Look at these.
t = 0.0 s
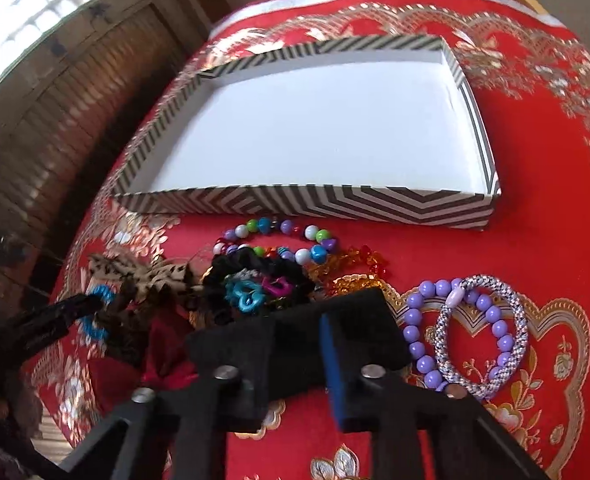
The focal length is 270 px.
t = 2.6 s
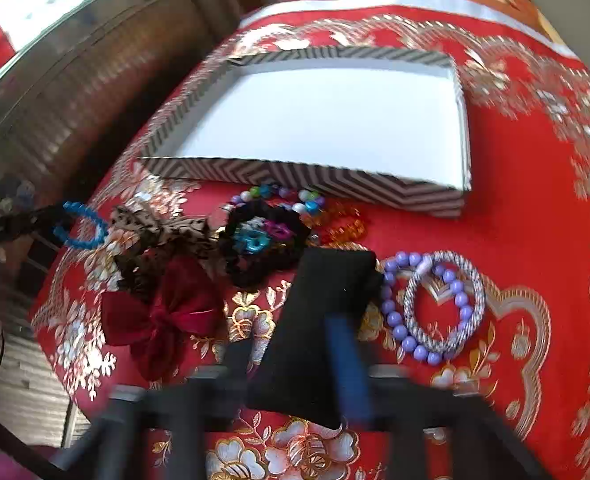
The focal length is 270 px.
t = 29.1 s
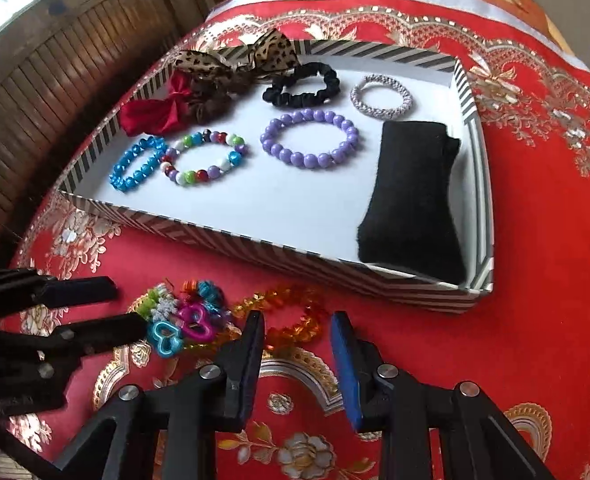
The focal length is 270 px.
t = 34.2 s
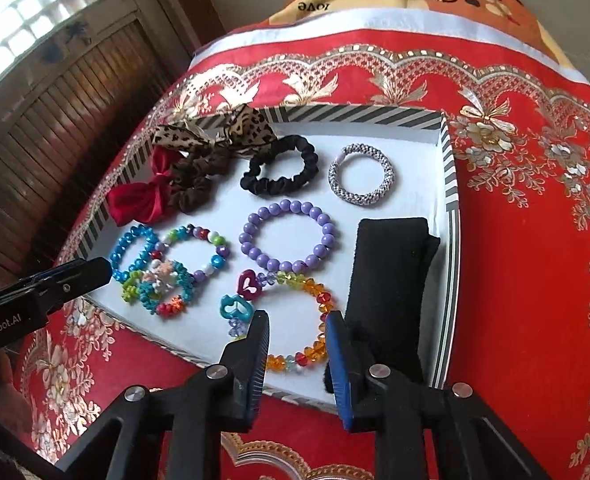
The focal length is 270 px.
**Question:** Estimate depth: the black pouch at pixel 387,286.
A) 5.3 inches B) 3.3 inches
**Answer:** A)

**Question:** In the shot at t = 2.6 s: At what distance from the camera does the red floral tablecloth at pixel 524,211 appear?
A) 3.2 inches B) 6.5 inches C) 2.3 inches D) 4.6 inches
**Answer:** B)

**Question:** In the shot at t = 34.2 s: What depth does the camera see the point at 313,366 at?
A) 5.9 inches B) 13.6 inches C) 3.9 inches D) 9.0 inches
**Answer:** A)

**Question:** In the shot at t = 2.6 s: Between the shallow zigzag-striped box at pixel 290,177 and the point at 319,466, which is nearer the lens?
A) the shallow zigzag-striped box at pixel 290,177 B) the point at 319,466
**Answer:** B)

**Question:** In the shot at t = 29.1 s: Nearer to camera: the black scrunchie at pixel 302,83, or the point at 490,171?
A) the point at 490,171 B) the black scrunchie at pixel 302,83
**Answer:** A)

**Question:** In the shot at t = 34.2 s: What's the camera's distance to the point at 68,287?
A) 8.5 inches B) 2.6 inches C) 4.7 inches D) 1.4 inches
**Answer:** C)

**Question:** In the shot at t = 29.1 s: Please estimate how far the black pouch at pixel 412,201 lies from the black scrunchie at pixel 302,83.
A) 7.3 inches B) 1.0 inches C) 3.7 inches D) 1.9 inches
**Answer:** A)

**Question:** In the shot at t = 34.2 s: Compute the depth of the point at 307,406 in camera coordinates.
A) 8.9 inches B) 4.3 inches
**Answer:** B)

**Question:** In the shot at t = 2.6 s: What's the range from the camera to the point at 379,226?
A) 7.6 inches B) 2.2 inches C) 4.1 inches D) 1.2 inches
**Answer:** A)

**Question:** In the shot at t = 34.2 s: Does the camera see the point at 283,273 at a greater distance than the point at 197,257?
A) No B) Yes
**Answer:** A)

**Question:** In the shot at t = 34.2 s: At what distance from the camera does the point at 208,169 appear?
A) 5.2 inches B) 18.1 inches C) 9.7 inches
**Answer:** C)

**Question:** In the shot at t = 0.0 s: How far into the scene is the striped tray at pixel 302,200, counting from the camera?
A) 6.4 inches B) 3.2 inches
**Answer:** A)

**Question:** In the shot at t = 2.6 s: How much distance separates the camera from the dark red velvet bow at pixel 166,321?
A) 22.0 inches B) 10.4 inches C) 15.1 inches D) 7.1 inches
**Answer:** D)

